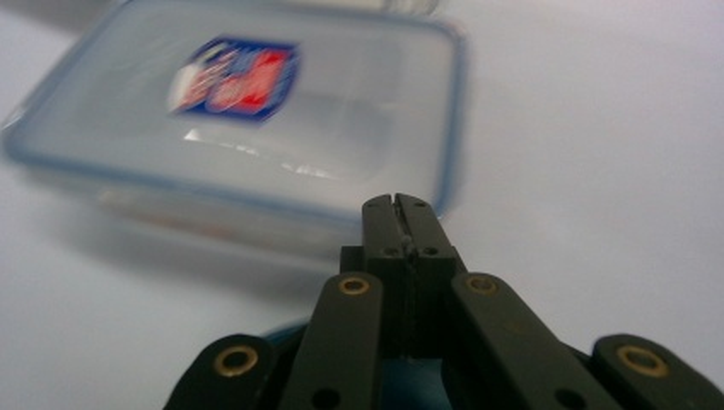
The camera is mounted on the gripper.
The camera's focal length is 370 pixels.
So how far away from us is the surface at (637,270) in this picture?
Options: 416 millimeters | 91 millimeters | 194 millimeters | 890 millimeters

194 millimeters

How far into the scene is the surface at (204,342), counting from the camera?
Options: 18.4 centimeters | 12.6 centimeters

18.4 centimeters

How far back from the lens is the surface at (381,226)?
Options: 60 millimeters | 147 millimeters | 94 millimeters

94 millimeters

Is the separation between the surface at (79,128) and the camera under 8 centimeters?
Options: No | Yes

No

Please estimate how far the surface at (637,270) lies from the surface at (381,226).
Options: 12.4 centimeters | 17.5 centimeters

17.5 centimeters

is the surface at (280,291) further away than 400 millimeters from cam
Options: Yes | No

No

